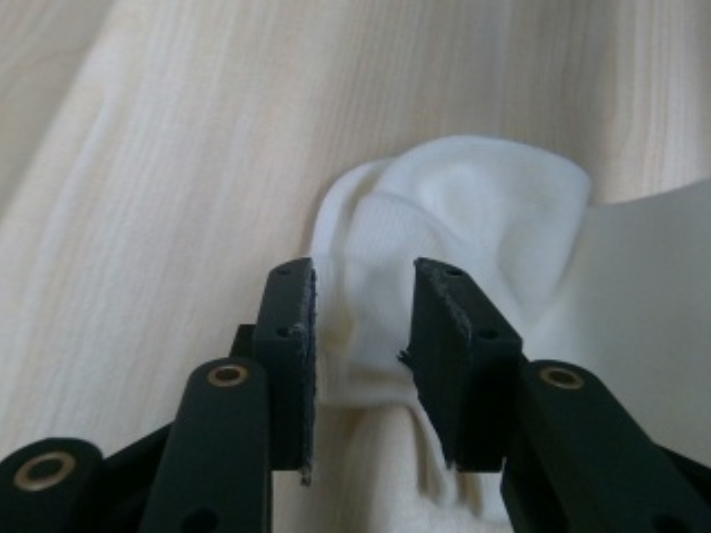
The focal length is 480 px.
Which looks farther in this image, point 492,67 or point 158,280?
point 492,67

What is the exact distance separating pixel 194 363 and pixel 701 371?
0.429 ft

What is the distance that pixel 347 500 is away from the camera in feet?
0.391

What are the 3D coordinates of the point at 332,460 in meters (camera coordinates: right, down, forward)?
(-0.006, 0.049, 0.122)

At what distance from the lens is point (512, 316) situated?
12.8 cm

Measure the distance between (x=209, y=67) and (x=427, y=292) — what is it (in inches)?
4.29

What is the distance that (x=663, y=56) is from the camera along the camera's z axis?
7.11 inches

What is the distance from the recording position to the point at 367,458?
12.3cm

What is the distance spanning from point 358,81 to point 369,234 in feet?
0.207

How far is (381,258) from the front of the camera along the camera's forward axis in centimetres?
12.1

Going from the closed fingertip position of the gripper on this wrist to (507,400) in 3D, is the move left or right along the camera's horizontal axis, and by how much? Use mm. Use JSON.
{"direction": "right", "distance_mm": 21}

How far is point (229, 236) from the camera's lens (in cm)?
13.5

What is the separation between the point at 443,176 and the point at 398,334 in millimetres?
51

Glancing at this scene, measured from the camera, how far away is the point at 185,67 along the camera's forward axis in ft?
0.492

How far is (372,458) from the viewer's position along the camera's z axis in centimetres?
12.3

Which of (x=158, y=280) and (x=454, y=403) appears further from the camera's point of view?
(x=158, y=280)

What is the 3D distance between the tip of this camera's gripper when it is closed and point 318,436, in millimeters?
39

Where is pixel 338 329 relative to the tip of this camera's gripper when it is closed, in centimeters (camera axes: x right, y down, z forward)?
(-0.6, 0.7, 0.1)

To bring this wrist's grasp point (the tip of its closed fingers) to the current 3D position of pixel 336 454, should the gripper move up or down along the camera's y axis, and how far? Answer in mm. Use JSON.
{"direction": "down", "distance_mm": 40}

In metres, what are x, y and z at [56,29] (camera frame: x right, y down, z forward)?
(-0.096, -0.076, 0.147)

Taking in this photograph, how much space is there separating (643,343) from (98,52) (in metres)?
0.181

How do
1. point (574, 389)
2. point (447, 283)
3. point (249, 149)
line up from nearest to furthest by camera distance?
point (574, 389) < point (447, 283) < point (249, 149)

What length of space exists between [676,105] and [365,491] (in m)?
0.165

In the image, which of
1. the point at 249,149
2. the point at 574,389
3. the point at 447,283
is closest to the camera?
the point at 574,389

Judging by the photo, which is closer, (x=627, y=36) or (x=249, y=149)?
(x=249, y=149)

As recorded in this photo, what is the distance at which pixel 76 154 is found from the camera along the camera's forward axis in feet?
0.444

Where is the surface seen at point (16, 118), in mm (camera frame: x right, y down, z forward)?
(-101, -44, 136)
